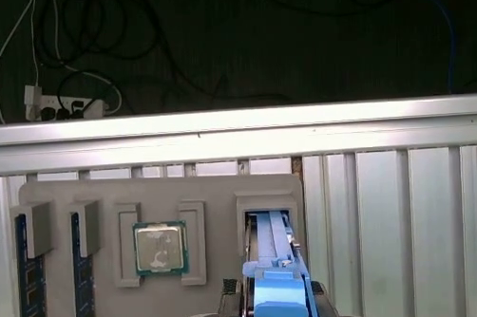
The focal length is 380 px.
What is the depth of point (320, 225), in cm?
28.4
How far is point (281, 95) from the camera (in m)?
1.10
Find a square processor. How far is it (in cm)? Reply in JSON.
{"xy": [161, 251], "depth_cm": 26.2}
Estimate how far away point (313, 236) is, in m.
0.28
